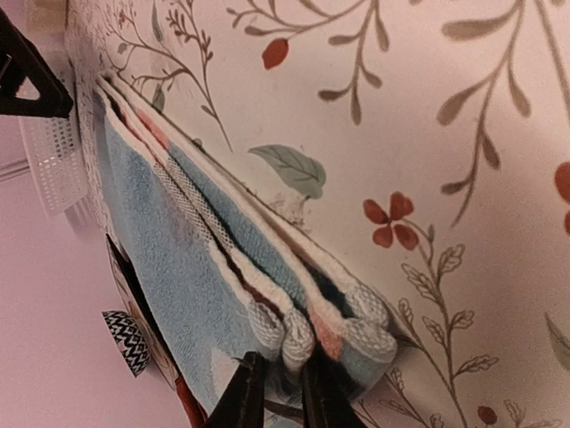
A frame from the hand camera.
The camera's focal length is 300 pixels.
How far apart are the spot at <307, 275> and the spot at <375, 147> in real space, point to point, in centimetres? Answer in a sentence.
The spot at <375, 147> lies at a distance from the spot at <307, 275> of about 4.0 centimetres.
How far does the spot at <111, 124> lie from the point of view of this shot, in centimetres? Tell me briefly.
The depth of the spot at <111, 124> is 15.2 centimetres.
How far off is the spot at <253, 358> from whoever took this picture, in centimetres? Answer in a sentence.
The estimated depth of the spot at <253, 358> from the camera is 8.5 centimetres.
So how far away from us is the spot at <91, 292> in this picture, in centimetres? Answer in a sentence.
The camera is separated from the spot at <91, 292> by 51.0 centimetres.
Which is the more distant of the spot at <168, 168> and the spot at <307, 275>? Answer in a sentence.
Of the two, the spot at <168, 168> and the spot at <307, 275>, the farther is the spot at <168, 168>.
From the camera, how far is the spot at <249, 292>, in centimetres? Answer in a sentence.
In this image, the depth of the spot at <249, 292> is roughly 9.3 centimetres.
Estimate the real-world distance between the spot at <91, 292> and the spot at <111, 124>. (Unit: centimetres) Answer in a sentence.
The direct distance between the spot at <91, 292> and the spot at <111, 124> works out to 50.5 centimetres.
